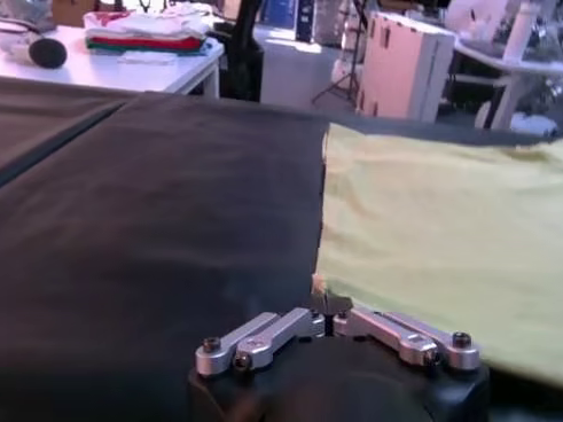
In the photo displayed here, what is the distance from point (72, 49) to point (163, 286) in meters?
0.895

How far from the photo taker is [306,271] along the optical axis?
0.330 metres

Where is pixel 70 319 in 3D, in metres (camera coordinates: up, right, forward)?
(-0.076, -0.147, 0.274)

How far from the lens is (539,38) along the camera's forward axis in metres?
2.335

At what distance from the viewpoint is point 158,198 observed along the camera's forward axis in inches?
16.33

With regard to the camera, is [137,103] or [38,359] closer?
[38,359]

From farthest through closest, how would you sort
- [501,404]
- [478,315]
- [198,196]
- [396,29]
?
[396,29], [198,196], [478,315], [501,404]

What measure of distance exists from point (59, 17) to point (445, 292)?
3.679 m

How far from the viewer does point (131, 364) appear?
246 mm

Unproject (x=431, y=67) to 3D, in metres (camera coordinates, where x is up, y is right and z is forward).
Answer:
(0.479, 0.501, 1.216)

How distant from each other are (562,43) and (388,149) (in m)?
2.791

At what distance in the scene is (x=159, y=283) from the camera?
30.9cm

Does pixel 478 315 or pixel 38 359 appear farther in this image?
pixel 478 315

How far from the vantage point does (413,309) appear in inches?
11.55

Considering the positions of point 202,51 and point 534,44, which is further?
point 534,44

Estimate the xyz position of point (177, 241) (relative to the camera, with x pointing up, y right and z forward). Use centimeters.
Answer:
(-2.8, -9.6, 35.6)

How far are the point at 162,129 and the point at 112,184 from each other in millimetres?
171

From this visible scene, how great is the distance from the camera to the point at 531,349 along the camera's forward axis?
0.858 ft

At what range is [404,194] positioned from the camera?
450 millimetres

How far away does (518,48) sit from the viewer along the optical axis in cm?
131.5

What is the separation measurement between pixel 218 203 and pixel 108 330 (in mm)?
180

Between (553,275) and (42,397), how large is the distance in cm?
41.4

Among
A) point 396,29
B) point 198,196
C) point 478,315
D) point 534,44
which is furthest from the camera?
point 534,44
